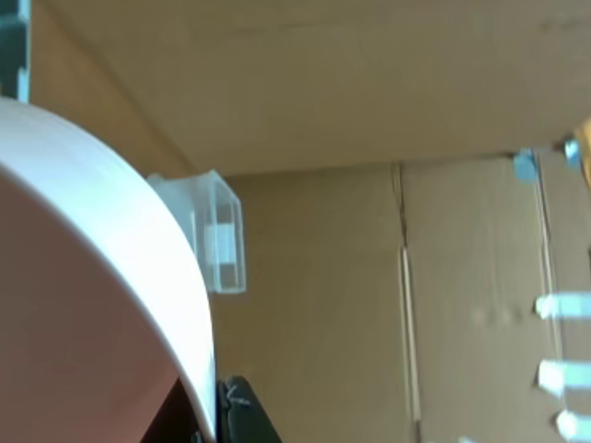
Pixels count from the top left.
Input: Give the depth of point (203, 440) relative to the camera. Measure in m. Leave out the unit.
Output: 0.068
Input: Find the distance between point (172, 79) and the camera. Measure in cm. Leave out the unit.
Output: 68.9
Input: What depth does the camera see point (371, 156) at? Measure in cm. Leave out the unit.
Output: 117.6
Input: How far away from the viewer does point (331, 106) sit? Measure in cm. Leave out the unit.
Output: 84.7
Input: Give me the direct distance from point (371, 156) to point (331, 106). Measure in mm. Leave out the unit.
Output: 348
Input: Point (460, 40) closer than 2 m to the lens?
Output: yes
